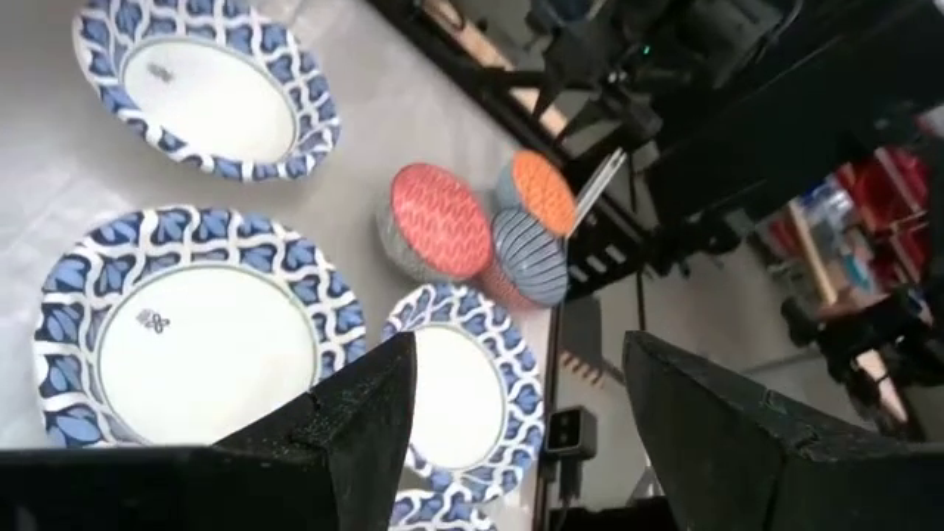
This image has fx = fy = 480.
How far must the end effector travel sideways and vertically to aim directly at the blue-and-white bowl at (201, 73), in metres? Answer: The offset is 0.243 m to the left and 0.076 m up.
Give the along-axis distance from the fingertip plane to the blue-and-white bowl at (201, 73). Measure in metres. Answer: About 0.333 m.
What is the distance between the camera and the grey-patterned bowl at (431, 214), in metres? Answer: I'd estimate 0.444 m.
Gripper aimed at the grey-patterned bowl at (431, 214), within 0.03 m? Return a boolean. Answer: False
